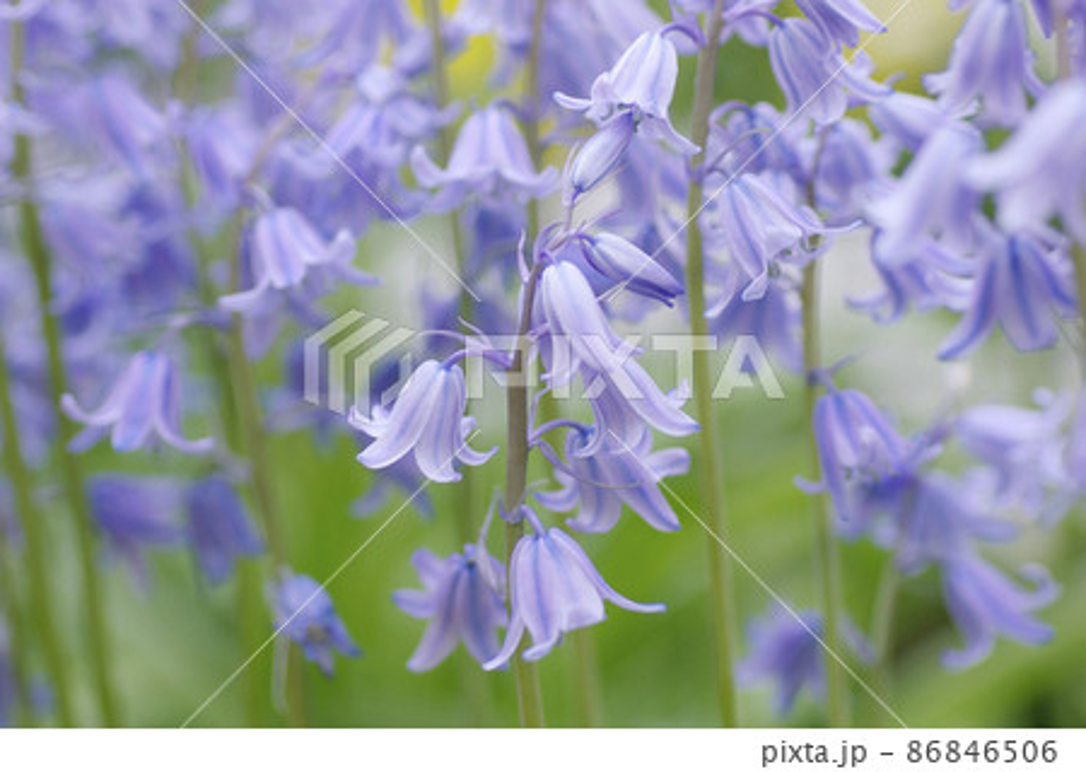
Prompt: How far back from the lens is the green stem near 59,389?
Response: 0.360 m.

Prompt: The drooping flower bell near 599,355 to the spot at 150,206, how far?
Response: 0.153 m.

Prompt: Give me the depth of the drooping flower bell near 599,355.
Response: 0.253 m.

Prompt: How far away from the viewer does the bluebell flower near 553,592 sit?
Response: 0.261 m.

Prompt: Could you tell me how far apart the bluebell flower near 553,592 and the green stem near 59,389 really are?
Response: 0.134 m.

